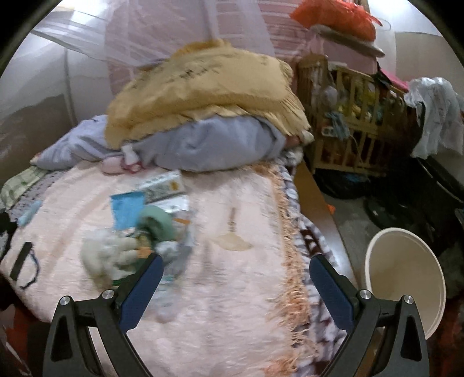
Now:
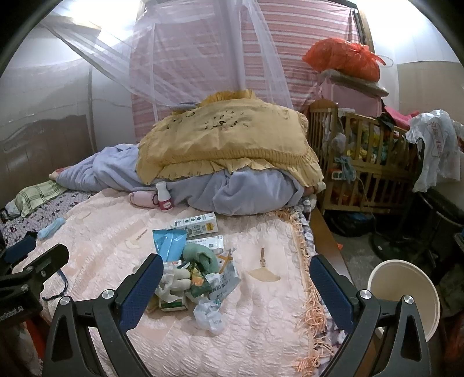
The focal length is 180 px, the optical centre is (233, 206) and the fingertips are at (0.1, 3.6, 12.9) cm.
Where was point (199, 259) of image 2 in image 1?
[149, 225]
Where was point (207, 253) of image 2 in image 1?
[157, 217]
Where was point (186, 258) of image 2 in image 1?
[138, 225]
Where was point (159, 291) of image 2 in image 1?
[105, 266]
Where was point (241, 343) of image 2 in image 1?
[196, 334]
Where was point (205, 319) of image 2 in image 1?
[152, 300]
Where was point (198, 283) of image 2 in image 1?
[144, 255]
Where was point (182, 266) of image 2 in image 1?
[133, 234]
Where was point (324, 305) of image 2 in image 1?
[308, 287]
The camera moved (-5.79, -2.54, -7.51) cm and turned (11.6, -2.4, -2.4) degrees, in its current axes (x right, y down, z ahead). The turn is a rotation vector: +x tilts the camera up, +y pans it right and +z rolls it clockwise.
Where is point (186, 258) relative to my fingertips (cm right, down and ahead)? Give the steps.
In image 1: (138, 225)
Lens distortion: too large to triangulate
Depth by eye ≈ 36.4 cm
Right of the camera ≈ -10.1 cm
Down from the camera ≈ 11.3 cm
From the fingertips = (right, down, depth) − fingertips = (-10.1, 11.3, 36.4) − (0.1, 3.6, 12.9) = (-10.2, 7.7, 23.5) cm
Would the fingertips close on that exact spot? no
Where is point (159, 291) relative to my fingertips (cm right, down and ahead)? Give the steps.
In image 1: (105, 266)
Lens distortion: too large to triangulate
Depth by eye ≈ 26.7 cm
Right of the camera ≈ -12.8 cm
Down from the camera ≈ 14.7 cm
From the fingertips = (right, down, depth) − fingertips = (-12.8, 14.7, 26.7) − (0.1, 3.6, 12.9) = (-12.9, 11.1, 13.8) cm
Would the fingertips close on that exact spot? no
